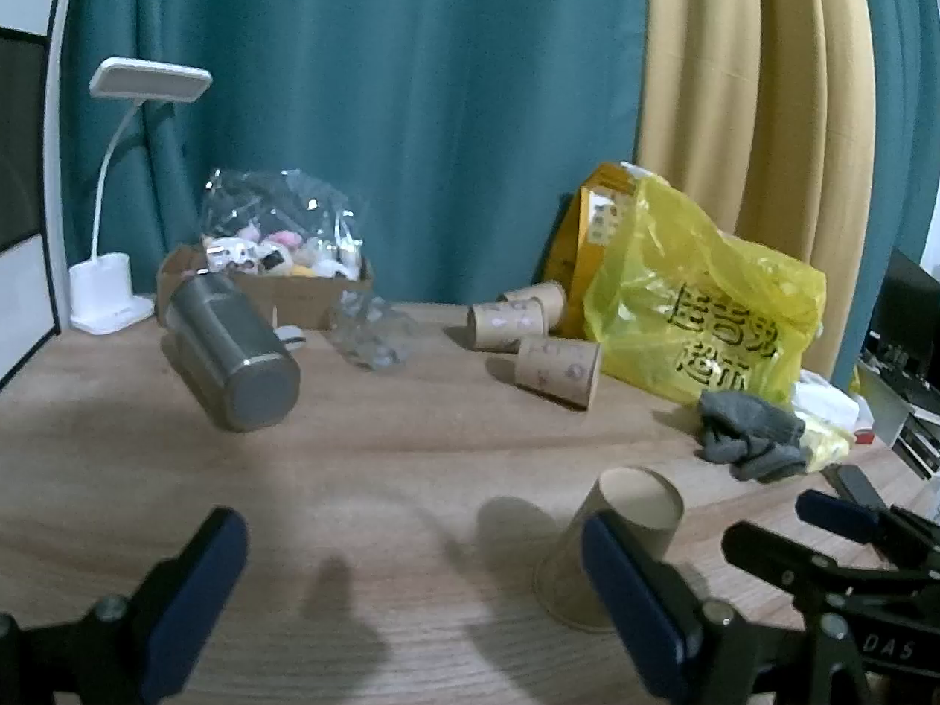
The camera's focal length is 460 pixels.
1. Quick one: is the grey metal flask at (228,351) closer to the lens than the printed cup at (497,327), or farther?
Closer
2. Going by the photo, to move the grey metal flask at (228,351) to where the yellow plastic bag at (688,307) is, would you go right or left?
Right
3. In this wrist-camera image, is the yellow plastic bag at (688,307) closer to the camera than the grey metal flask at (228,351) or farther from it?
Farther
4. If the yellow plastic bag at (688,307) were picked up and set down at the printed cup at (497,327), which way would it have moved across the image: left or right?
Left
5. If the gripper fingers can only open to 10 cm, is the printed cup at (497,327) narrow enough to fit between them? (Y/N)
Y
